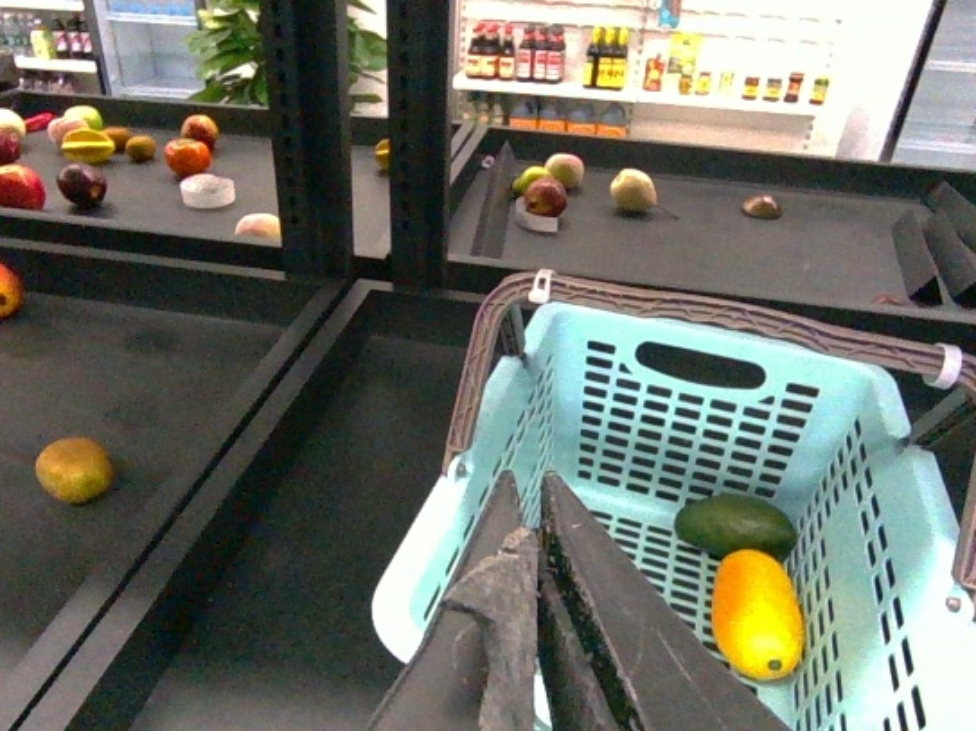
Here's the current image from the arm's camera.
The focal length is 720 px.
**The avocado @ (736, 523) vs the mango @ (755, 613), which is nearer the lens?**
mango

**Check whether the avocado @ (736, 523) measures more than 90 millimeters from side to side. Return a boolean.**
false

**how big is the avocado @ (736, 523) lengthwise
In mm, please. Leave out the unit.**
98

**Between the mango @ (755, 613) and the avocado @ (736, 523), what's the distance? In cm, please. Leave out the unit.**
9.8

